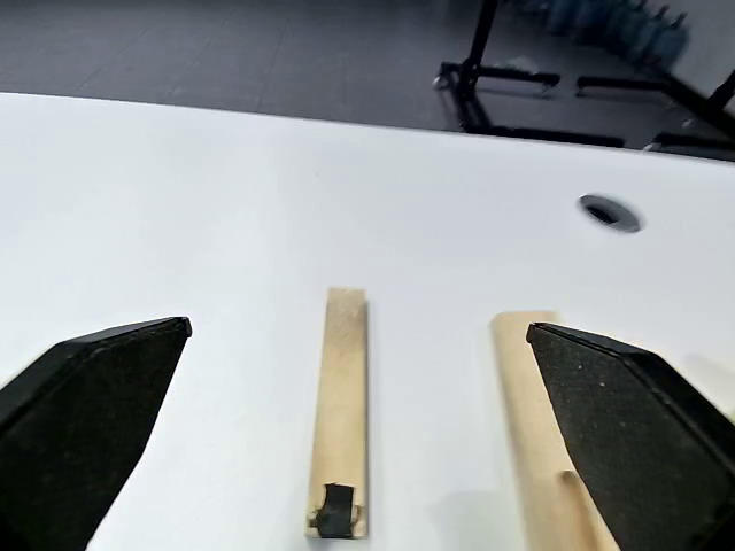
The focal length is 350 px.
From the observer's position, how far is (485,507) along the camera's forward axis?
16.5 cm

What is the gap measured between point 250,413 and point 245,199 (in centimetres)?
18.4

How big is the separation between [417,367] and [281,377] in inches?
3.09

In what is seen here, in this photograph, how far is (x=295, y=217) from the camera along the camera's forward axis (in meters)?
0.281

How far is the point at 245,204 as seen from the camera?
0.284 metres

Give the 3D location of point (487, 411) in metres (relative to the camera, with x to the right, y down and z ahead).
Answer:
(0.067, 0.062, 0.195)

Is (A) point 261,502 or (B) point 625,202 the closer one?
(A) point 261,502

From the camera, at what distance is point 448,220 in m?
0.298

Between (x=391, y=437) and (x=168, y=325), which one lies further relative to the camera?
(x=391, y=437)

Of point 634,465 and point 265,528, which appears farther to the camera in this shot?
point 265,528

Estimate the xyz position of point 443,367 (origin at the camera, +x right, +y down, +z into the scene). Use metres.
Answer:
(0.046, 0.040, 0.209)

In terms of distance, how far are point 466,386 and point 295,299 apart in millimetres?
120

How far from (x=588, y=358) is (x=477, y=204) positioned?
266mm

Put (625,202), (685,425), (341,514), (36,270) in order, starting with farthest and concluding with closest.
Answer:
(625,202) > (36,270) > (341,514) > (685,425)

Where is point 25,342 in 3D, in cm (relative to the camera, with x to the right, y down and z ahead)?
(-19.0, 2.3, 19.2)

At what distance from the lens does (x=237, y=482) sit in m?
0.161

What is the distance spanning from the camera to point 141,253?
9.53 inches

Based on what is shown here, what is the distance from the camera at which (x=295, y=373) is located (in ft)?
0.646

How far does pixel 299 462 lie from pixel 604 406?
140mm

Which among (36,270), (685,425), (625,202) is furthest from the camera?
(625,202)

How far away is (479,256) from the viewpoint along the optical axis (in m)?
0.273

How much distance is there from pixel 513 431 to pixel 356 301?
0.360 feet

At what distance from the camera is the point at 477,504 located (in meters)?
0.165
